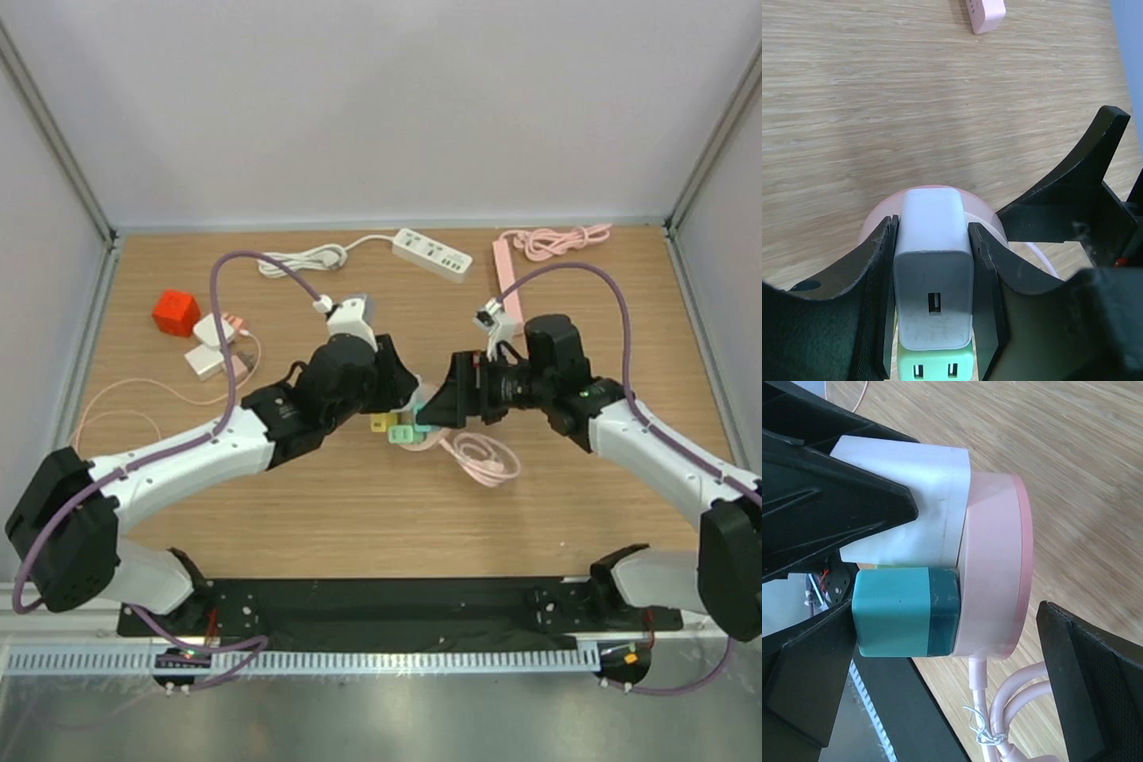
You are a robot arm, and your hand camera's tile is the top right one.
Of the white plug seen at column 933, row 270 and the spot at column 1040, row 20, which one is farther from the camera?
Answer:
The spot at column 1040, row 20 is the farther one.
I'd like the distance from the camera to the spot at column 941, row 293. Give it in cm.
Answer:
11.9 centimeters or so.
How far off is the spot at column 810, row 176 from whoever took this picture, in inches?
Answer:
Around 10.6 inches.
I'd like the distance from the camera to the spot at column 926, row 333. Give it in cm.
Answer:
12.5 centimeters.
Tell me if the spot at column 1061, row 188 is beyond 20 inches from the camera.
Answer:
No.
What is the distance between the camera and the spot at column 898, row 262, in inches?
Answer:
The spot at column 898, row 262 sits about 4.5 inches away.
